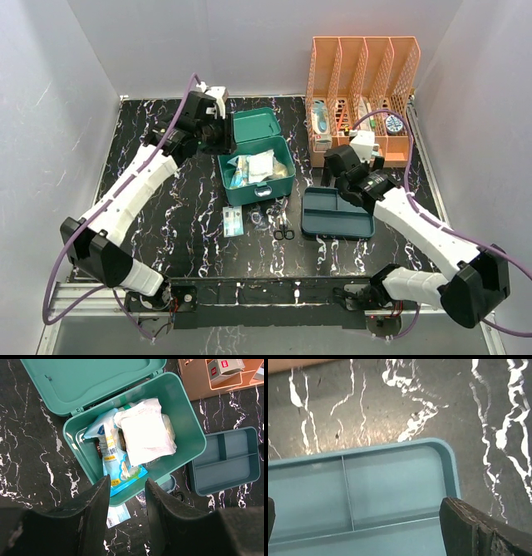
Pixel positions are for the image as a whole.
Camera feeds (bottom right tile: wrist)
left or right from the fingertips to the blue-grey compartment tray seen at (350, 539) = left
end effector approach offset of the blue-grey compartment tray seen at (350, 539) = 2.0 in
